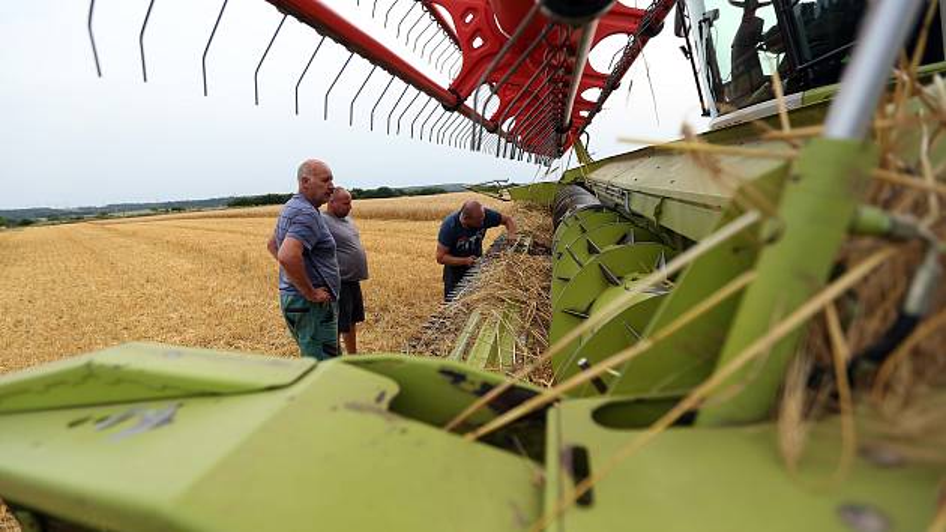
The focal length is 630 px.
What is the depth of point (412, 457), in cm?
130.6
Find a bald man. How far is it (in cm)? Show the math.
Location: (308, 265)
Edge pixels: (304, 163), (313, 356)
Apparent size = sqrt((313 - 304)^2 + (356 - 163)^2) = 193 px
True size ≈ 138.0 cm
Distance from the camera = focal length * true size / apparent size = 630 * 138.0 / 193 = 450.5 cm
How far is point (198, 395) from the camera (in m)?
1.437
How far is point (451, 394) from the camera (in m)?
1.564
